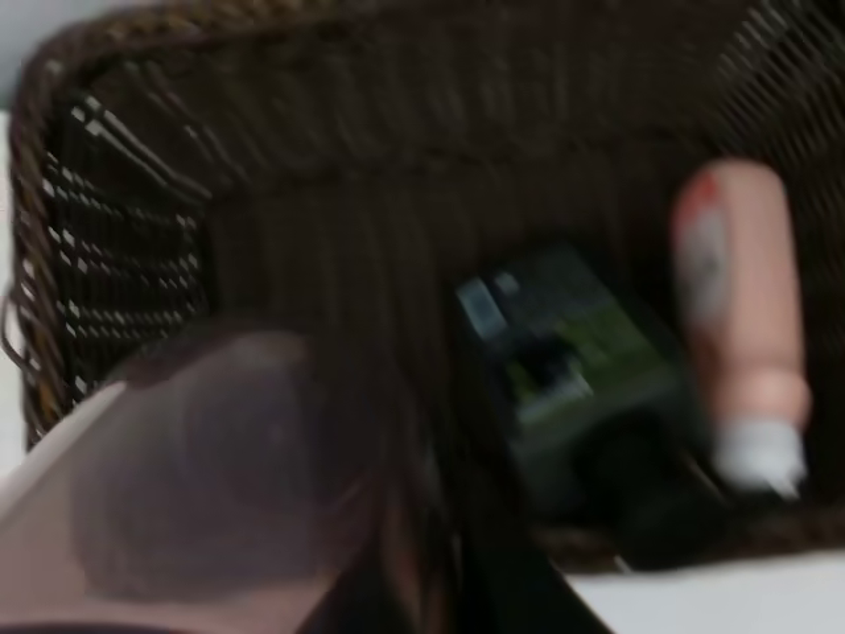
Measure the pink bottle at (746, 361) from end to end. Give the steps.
True size ≈ 11.6 cm
Endpoints: (721, 159), (762, 490)
Size in pixels = √((762 - 721)² + (490 - 159)²) = 334 px
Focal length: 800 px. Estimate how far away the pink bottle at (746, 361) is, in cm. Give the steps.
Depth = focal length · true size / size in pixels = 800 · 11.6 / 334 = 27.8 cm
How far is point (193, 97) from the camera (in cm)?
32.0
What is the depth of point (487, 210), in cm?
35.1
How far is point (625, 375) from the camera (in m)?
0.257
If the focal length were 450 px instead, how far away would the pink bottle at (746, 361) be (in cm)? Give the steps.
Depth = focal length · true size / size in pixels = 450 · 11.6 / 334 = 15.6 cm
